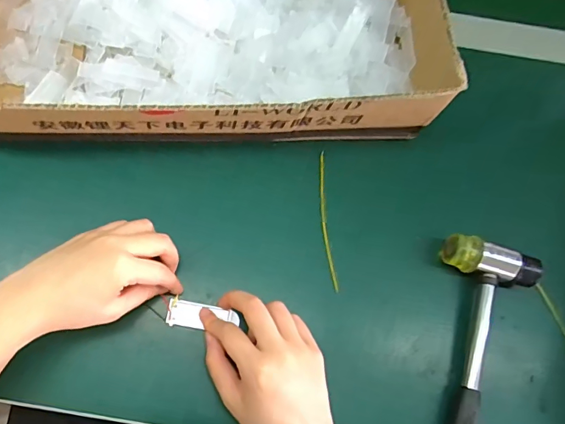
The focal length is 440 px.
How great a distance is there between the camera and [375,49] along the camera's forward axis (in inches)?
17.01

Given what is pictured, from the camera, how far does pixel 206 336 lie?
0.339 m

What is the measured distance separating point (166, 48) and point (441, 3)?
235 millimetres

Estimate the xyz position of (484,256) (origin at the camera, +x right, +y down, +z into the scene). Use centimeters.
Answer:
(16.2, 3.8, 39.5)

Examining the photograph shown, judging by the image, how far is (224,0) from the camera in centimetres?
40.3

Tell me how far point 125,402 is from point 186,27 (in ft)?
1.061

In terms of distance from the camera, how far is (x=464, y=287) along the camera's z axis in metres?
0.403

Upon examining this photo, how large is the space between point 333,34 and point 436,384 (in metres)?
0.315

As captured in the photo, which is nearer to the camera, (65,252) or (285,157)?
(65,252)

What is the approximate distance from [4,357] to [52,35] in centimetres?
28.6

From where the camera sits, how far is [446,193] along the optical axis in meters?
0.437

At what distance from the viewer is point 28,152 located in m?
0.374

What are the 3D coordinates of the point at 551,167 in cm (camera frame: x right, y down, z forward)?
(23.4, -3.8, 44.1)

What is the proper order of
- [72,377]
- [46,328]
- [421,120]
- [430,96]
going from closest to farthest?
1. [46,328]
2. [72,377]
3. [430,96]
4. [421,120]

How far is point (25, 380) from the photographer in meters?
0.301

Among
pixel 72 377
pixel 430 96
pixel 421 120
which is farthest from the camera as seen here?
pixel 421 120

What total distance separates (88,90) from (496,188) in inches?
14.67

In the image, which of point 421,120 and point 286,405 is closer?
point 286,405

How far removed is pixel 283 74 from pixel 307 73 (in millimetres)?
22

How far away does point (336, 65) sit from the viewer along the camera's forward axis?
0.419 metres

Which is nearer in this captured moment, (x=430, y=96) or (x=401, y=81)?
(x=430, y=96)

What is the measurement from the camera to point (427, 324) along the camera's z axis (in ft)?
1.314

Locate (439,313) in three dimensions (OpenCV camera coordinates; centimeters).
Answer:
(13.0, 8.9, 40.1)
